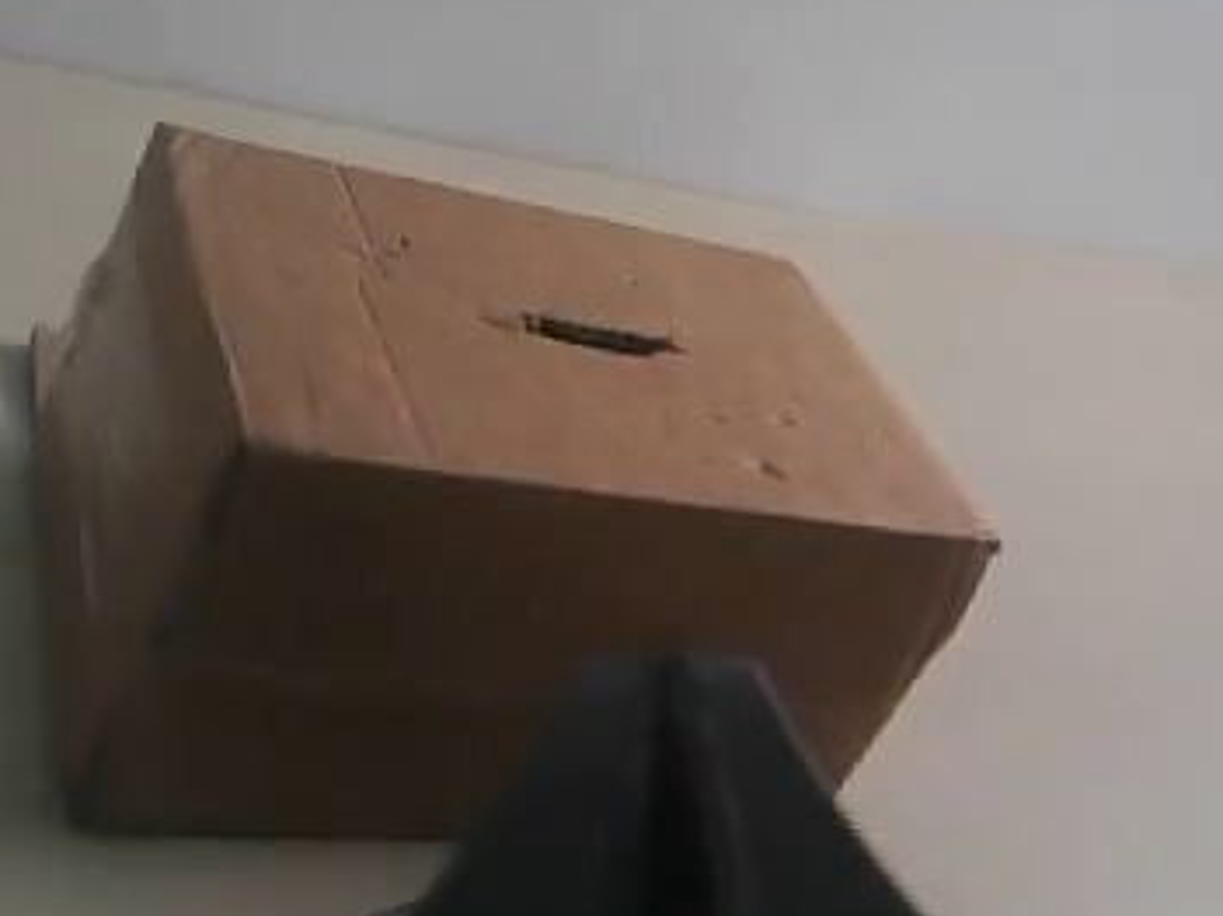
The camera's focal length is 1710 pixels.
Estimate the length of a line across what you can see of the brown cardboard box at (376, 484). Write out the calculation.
True span ≈ 22.8 cm
Endpoints: (39, 478), (959, 495)
Apparent span = √((959 - 39)² + (495 - 478)²) = 920 px
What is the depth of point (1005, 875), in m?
0.49
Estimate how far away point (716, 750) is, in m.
0.10
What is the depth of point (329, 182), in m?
0.43
